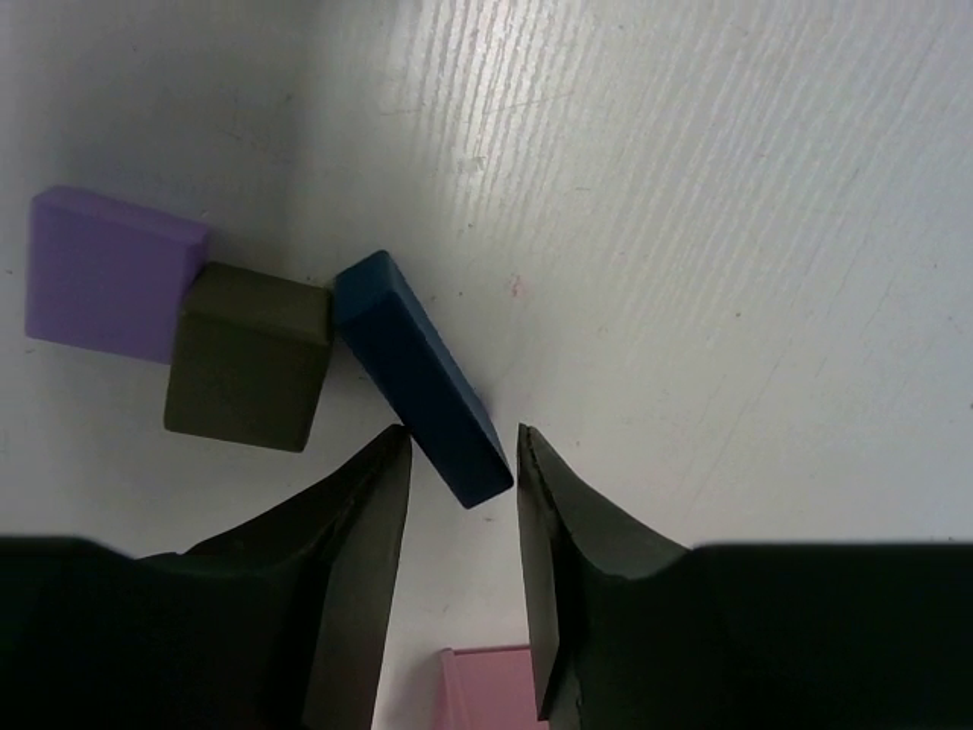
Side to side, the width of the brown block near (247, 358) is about 2.9 centimetres.
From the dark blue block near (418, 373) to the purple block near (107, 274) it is 6.5 centimetres.
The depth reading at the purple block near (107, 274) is 11.8 centimetres.
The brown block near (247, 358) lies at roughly 11.8 centimetres from the camera.
